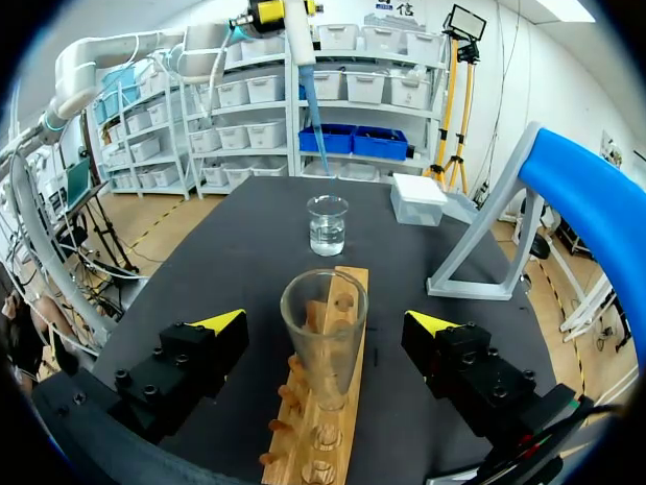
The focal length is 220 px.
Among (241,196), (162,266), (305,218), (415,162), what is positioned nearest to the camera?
(162,266)

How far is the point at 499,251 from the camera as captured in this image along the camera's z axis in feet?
1.197

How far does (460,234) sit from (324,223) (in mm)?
312

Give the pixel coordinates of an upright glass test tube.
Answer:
(325,326)

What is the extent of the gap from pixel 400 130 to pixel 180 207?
8.093ft

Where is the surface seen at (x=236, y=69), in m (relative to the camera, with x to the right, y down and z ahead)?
(-0.830, -1.621, 1.476)

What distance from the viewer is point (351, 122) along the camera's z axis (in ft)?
6.450

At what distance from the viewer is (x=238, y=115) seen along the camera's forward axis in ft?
6.658

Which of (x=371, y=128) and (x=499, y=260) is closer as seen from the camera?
(x=499, y=260)

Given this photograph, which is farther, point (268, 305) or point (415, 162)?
point (415, 162)

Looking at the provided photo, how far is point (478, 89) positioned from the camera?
4.467 feet

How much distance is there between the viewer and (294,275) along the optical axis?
13.26 inches

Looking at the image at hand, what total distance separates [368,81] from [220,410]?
5.594 ft

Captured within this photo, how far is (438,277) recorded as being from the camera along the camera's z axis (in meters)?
0.284

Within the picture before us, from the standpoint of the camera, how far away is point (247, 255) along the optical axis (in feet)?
1.227

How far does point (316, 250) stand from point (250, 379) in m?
0.229

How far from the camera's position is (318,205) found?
35.6 centimetres

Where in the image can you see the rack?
(320, 432)

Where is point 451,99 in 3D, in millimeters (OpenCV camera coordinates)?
(883, -980, 1087)
